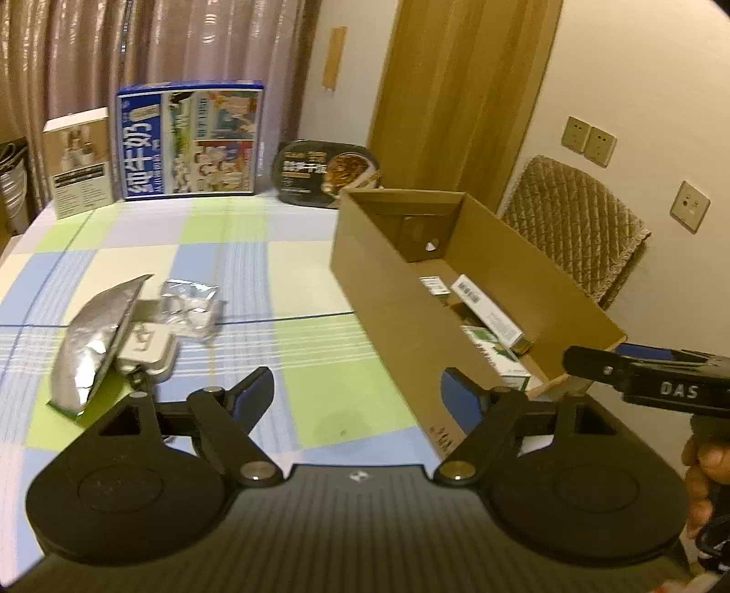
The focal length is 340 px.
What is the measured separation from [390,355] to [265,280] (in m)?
0.206

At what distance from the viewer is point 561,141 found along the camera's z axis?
0.769 m

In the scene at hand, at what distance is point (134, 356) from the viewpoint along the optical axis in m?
0.285

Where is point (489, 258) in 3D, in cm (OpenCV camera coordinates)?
(19.7, -4.6, 48.3)

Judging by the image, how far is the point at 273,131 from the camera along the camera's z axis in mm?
1400

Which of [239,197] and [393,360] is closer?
[393,360]

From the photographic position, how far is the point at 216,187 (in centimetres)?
60.7

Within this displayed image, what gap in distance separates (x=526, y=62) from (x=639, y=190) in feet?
1.548

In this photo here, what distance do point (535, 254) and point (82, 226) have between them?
29.10 inches

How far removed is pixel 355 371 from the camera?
14.45 inches

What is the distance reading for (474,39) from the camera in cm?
64.5

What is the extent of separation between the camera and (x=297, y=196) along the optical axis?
634 millimetres

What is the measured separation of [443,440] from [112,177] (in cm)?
69.0

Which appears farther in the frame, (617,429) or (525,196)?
(525,196)

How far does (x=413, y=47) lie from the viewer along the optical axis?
62.9cm

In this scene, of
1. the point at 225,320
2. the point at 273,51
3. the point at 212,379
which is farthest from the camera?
the point at 273,51

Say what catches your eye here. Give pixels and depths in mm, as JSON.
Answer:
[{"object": "open cardboard box", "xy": [392, 293], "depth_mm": 337}, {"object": "blue milk carton box", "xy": [188, 141], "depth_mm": 526}, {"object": "white charger", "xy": [145, 347], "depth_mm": 296}, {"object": "black instant-meal tray", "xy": [326, 171], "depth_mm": 622}, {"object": "silver foil pouch", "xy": [93, 340], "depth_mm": 259}, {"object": "small white box", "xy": [80, 164], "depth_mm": 436}]

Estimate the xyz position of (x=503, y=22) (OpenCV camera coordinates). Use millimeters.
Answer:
(376, -698, 620)
